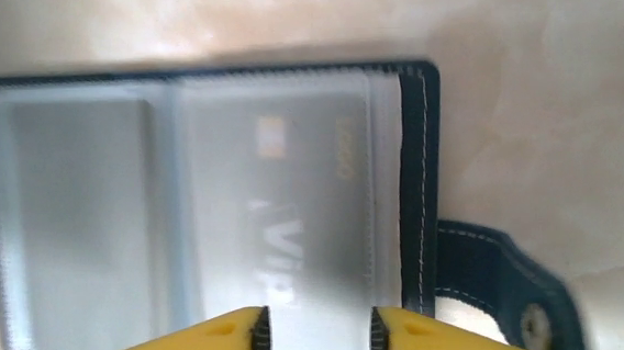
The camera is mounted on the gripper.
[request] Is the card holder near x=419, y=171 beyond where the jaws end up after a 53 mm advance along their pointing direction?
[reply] Nope.
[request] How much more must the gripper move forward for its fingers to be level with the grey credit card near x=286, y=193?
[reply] The grey credit card near x=286, y=193 is 32 mm ahead.
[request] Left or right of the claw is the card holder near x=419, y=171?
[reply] Right, I think.
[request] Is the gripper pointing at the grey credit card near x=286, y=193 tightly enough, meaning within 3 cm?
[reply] Yep.
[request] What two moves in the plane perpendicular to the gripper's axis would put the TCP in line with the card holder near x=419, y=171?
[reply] The gripper should go 25 mm right and 22 mm up.
